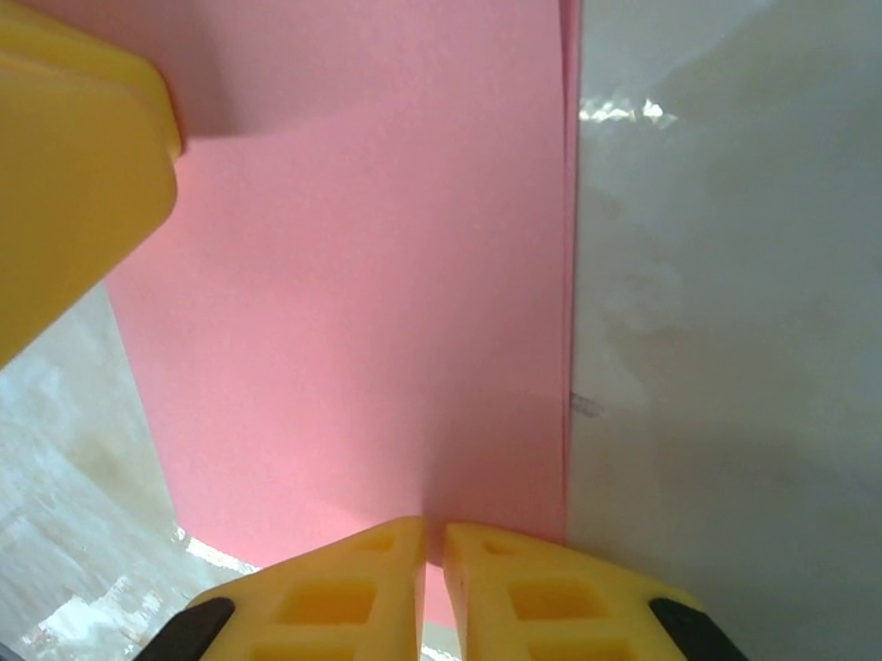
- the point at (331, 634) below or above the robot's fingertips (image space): below
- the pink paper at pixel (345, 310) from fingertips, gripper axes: left: 15 millimeters; up: 41 millimeters; forward: 5 millimeters
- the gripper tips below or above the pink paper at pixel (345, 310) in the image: below
